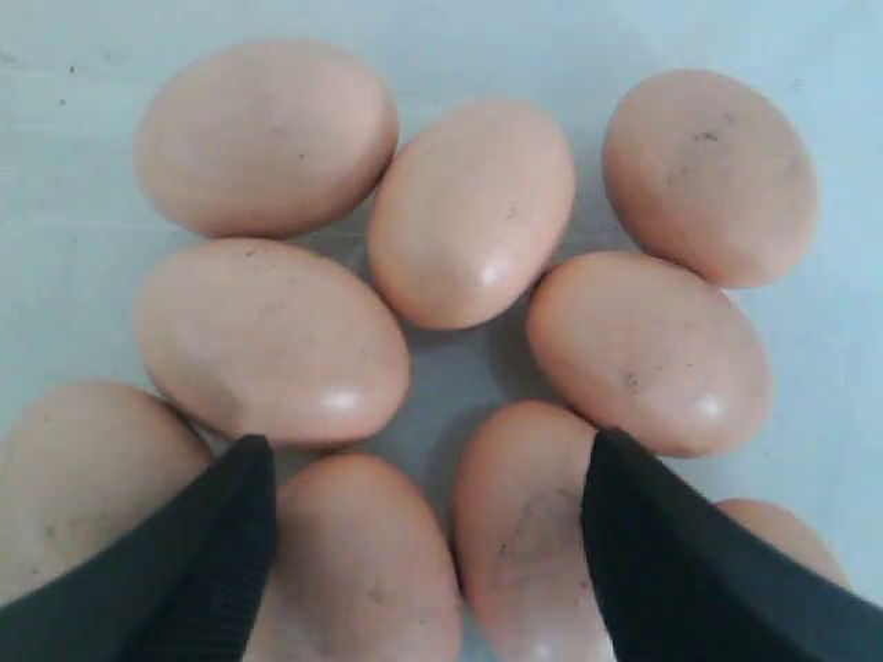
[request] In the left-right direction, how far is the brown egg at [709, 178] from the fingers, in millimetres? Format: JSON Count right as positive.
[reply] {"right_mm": 56}
